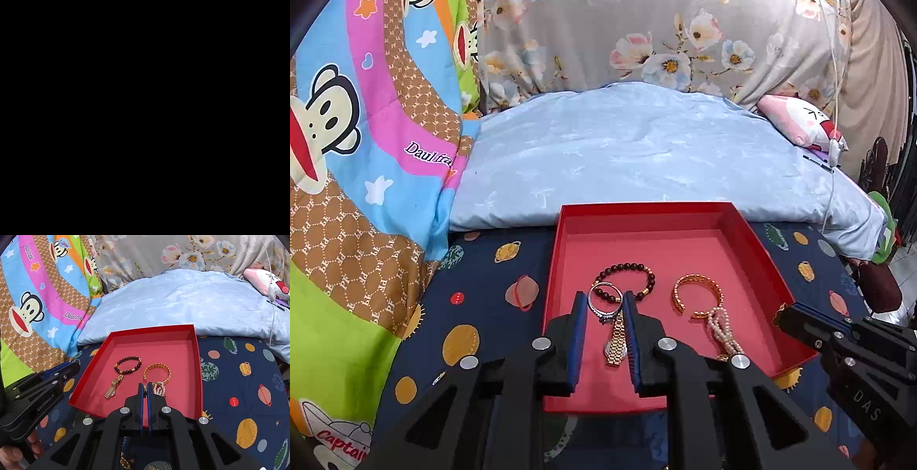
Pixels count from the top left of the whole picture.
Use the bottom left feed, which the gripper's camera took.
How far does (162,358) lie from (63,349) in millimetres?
357

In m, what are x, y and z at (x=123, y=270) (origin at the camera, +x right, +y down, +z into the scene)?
(-0.195, -0.747, 0.876)

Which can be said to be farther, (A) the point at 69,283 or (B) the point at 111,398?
(A) the point at 69,283

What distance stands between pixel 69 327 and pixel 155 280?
2.358ft

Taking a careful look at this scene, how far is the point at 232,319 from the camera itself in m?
0.278

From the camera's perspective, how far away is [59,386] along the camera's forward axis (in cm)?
9.4

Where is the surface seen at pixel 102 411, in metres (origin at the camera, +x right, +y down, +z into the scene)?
(-0.090, 0.122, 0.215)

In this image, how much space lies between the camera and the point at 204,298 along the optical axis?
422 millimetres

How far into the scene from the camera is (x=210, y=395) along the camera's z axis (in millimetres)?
184

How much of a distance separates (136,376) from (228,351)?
9.22 inches

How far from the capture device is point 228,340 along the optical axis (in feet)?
0.877

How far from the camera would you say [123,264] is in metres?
0.830

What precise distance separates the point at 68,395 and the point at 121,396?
0.173 meters

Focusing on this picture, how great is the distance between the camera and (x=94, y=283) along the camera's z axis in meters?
0.762

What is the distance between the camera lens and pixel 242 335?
0.822 ft

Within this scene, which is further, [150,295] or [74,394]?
[150,295]

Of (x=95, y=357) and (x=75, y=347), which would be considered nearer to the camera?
(x=95, y=357)

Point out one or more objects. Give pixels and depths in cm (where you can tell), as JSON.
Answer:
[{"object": "dark bead bracelet", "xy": [127, 365]}, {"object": "small gold earring", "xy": [144, 389]}, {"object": "gold watch", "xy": [113, 389], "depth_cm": 24.4}, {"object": "gold bangle", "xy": [157, 371]}, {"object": "red tray", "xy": [183, 366], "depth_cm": 25.0}, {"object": "pearl strand", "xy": [160, 390]}]
